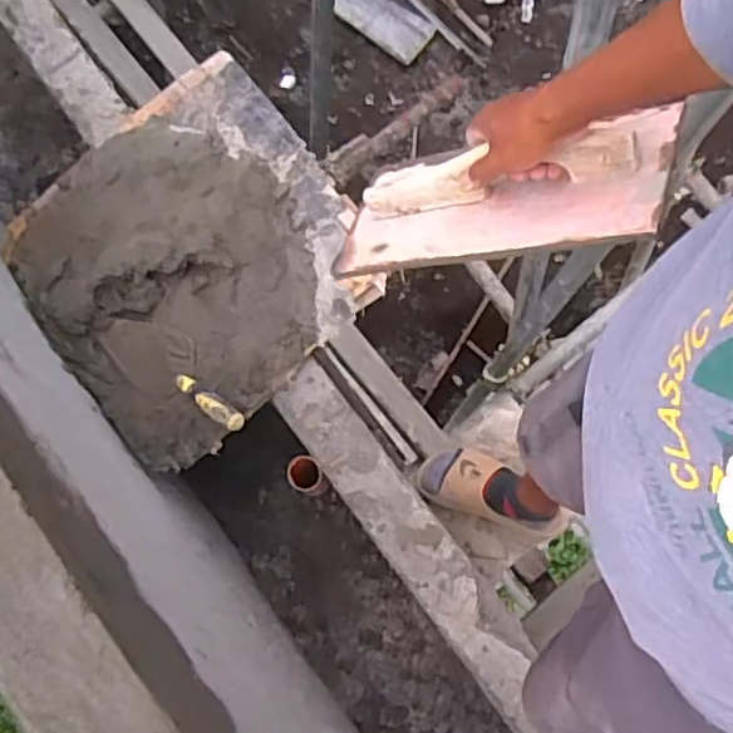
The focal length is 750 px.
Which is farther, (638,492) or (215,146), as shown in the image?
(215,146)

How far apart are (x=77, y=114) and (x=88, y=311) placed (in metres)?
0.354

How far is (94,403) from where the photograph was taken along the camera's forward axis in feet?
3.781

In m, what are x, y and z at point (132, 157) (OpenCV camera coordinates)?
(-0.366, -0.326, 1.196)

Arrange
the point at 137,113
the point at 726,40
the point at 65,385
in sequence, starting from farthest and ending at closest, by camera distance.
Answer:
the point at 137,113 → the point at 65,385 → the point at 726,40

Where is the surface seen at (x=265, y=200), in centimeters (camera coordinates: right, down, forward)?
(-15.3, -25.2, 115.3)

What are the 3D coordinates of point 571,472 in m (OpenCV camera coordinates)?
(0.215, 0.111, 0.777)

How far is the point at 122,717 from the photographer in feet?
2.207

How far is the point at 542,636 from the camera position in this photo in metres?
1.493

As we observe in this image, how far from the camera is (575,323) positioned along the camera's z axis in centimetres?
184.4

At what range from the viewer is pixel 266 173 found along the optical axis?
1166 mm

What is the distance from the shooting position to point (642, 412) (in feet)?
1.330

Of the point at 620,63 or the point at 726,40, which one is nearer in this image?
the point at 726,40

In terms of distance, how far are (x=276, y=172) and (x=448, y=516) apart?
67.0 cm

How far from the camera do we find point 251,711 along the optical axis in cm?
85.7

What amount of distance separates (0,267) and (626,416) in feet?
3.580

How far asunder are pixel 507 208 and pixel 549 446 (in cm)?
25.1

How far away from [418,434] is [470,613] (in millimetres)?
741

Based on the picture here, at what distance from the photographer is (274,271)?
44.32 inches

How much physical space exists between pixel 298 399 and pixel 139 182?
422mm

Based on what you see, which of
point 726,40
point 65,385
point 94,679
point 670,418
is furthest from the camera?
point 65,385

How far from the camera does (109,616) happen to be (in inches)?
28.01

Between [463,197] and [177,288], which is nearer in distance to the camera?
[463,197]
